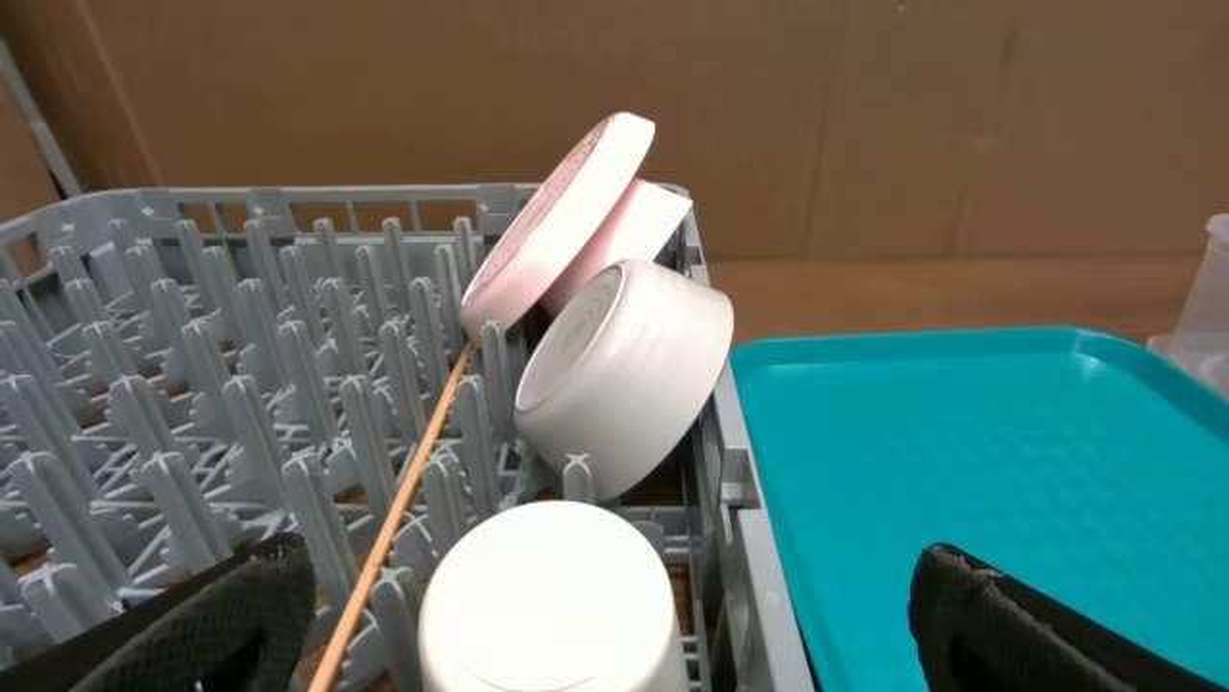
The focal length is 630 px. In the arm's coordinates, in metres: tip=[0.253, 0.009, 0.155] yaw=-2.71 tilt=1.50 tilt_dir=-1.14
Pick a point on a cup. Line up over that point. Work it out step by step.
Cup: at (548, 596)
Where the gripper would land: below the picture
Error right in the picture ≈ -0.015 m
Error up in the picture ≈ 0.027 m
Picture right, in the arm's axes = (cos(yaw), sin(yaw)) = (cos(-2.71), sin(-2.71)) = (-0.908, -0.418)
Picture up, in the arm's axes = (-sin(yaw), cos(yaw)) = (0.418, -0.908)
Move = error right * picture right + error up * picture up = -0.015 * (-0.908, -0.418) + 0.027 * (0.418, -0.908) = (0.025, -0.018) m
Goal = tip + move = (0.253, 0.009) + (0.025, -0.018) = (0.278, -0.009) m
Distance to move = sqrt(0.025^2 + (-0.018)^2) = 0.031 m
Lined up to begin with (within 0.02 m)? 0.031 >= 0.02, so no
